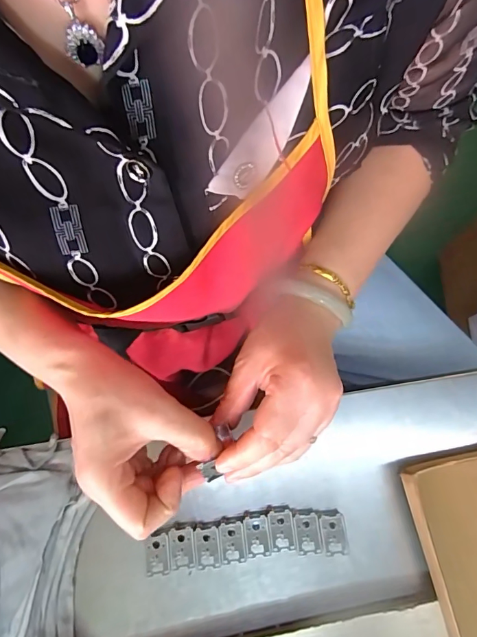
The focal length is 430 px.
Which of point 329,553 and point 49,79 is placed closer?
point 49,79

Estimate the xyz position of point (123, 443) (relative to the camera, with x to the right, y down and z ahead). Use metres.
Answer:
(-0.072, 0.077, 0.267)

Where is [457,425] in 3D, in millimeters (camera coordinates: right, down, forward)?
(222, 108, 435)

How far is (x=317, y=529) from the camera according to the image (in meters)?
0.386

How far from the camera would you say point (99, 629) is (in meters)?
0.391

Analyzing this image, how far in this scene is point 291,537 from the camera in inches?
15.21

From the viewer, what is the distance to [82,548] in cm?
40.7

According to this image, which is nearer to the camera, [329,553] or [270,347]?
[270,347]

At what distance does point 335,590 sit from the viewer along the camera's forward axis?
389mm

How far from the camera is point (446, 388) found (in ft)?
1.455

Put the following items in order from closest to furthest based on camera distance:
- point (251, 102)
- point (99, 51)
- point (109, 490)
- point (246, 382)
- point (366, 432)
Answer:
point (99, 51)
point (251, 102)
point (109, 490)
point (246, 382)
point (366, 432)

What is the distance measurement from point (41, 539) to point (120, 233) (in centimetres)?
33.0

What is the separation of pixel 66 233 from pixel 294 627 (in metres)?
0.383

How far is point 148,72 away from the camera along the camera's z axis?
0.541ft

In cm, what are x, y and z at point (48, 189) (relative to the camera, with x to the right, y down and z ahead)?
(-8.3, -5.7, 18.5)

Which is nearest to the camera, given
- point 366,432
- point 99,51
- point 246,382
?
point 99,51

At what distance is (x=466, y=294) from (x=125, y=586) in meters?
1.006

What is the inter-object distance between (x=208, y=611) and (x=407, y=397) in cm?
27.6

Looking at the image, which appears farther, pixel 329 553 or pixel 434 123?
pixel 329 553

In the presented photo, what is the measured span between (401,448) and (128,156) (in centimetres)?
38.1

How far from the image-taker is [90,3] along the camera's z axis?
0.143 m

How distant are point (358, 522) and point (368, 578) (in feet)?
0.152

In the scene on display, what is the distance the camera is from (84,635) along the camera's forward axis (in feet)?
1.274
